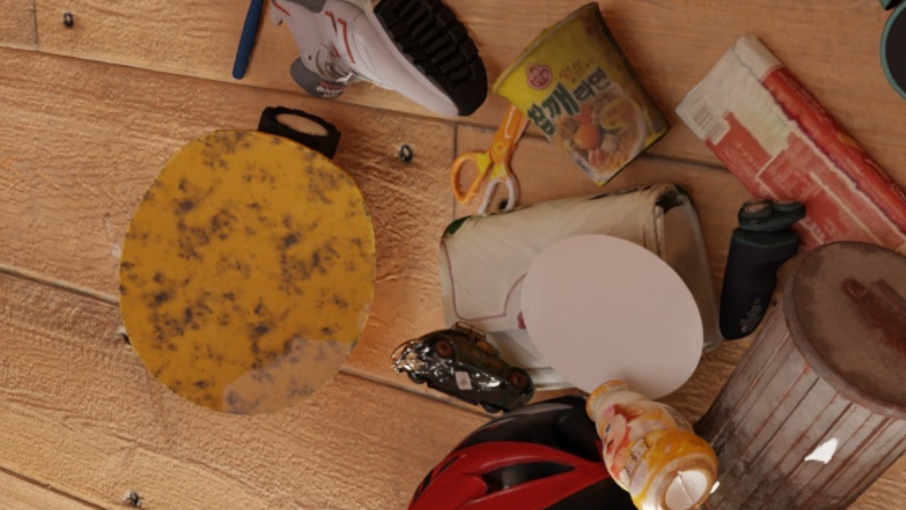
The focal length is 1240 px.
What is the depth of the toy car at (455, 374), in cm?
92.6
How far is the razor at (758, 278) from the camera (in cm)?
87.6
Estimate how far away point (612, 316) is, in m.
0.86
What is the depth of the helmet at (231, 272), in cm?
107.3
